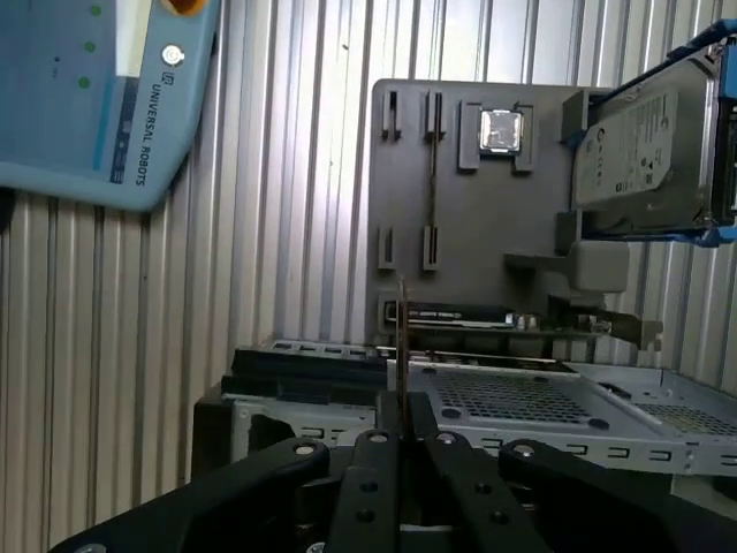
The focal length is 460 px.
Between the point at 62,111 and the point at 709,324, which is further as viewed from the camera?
the point at 709,324

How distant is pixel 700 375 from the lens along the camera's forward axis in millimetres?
404

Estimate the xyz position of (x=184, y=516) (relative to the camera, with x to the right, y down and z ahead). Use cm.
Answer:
(-3.3, 4.2, 8.1)

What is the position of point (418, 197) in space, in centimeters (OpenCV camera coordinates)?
(4.1, -7.0, 38.0)

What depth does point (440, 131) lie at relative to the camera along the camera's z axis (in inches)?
14.34

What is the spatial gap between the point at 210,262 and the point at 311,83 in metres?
0.174

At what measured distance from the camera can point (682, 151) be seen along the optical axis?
0.255 meters

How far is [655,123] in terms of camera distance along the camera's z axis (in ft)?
0.909

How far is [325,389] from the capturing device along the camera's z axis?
245mm

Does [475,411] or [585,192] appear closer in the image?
[475,411]

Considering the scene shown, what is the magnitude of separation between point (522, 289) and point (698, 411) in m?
0.152

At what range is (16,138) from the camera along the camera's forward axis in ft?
1.138

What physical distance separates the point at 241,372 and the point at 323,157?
0.208 metres

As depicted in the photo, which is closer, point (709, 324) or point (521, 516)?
point (521, 516)

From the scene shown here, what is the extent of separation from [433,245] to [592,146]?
5.62 inches

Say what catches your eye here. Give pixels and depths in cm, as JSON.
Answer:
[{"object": "hard drive", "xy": [639, 145], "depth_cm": 29.1}, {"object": "pale blue pendant", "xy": [92, 104], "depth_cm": 34.8}, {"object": "small square chip", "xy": [500, 130], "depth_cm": 36.7}]

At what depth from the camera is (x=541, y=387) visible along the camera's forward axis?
12.25 inches

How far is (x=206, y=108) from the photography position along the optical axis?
379mm
